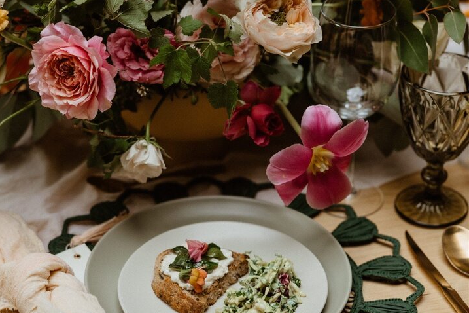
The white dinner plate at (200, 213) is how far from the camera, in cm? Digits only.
125.8
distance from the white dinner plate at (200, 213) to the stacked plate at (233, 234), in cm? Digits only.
5.2
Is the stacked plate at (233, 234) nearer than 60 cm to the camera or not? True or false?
False
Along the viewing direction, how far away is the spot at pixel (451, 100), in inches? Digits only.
46.4
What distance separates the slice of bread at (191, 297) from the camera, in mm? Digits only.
1114
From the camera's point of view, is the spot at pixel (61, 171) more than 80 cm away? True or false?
True
